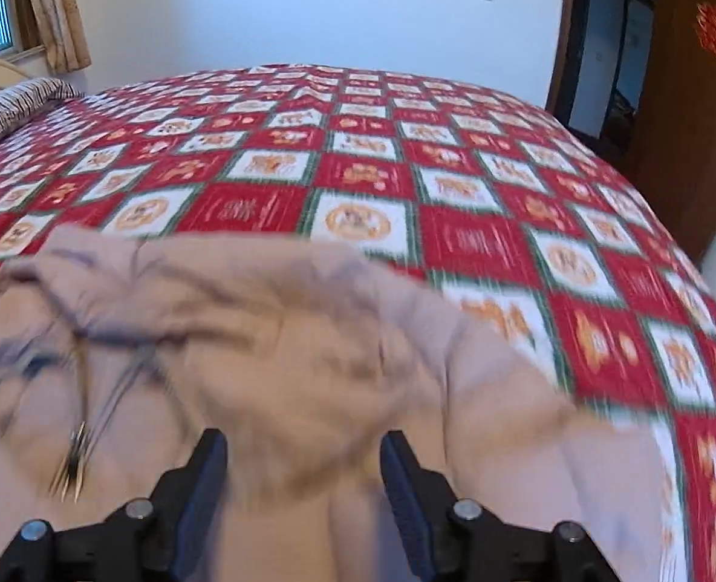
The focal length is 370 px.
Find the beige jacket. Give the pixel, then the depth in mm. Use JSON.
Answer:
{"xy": [311, 385], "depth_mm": 146}

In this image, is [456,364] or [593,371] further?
[593,371]

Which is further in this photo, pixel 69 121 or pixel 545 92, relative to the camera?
pixel 545 92

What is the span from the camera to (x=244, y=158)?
0.379 meters

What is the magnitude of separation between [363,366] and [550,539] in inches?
4.16

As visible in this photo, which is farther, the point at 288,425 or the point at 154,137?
the point at 154,137

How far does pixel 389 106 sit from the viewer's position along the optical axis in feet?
2.017

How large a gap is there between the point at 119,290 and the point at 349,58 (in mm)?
1847

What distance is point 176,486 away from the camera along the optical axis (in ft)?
0.246

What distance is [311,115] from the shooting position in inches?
20.48

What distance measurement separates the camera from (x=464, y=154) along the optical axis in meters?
0.448

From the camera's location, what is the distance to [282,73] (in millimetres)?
865

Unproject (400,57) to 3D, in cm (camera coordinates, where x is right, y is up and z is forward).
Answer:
(26.0, 118.0, 159.8)

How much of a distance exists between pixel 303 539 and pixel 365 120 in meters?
0.543

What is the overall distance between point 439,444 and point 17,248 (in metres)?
0.424

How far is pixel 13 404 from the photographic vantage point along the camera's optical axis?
123 millimetres

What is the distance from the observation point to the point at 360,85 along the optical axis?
29.99 inches

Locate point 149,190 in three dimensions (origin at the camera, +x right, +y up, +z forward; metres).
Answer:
(-0.207, 0.111, 0.326)
